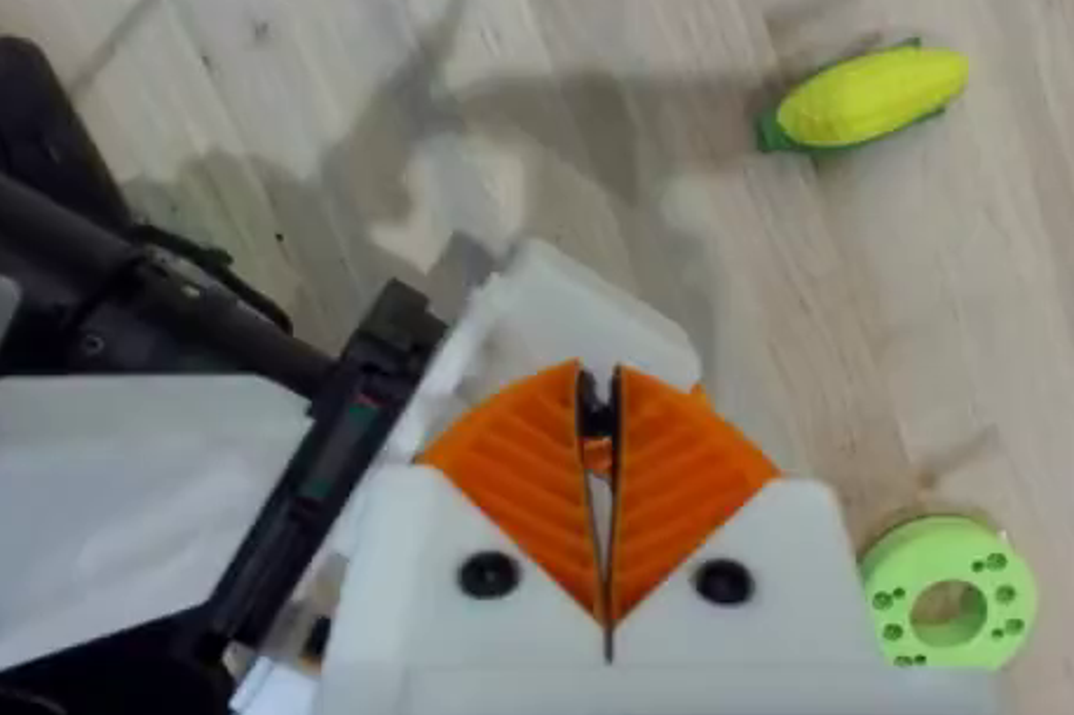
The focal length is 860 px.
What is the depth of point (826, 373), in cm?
41.0
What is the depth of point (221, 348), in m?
0.21
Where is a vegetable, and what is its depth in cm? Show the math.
Pixel: (871, 97)
Edge pixels: (756, 134), (968, 63)
Apparent size = √((968 - 756)² + (134 - 63)²) = 224 px
Physical size ≈ 9.1 cm
Depth = focal length × physical size / apparent size = 860 × 9.1 / 224 = 34.9 cm
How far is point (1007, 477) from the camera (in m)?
0.43
